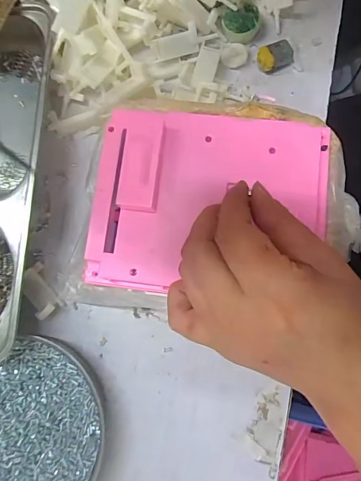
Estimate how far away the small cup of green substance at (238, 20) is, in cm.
32.9
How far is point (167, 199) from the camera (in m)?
0.25
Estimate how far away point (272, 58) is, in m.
0.31
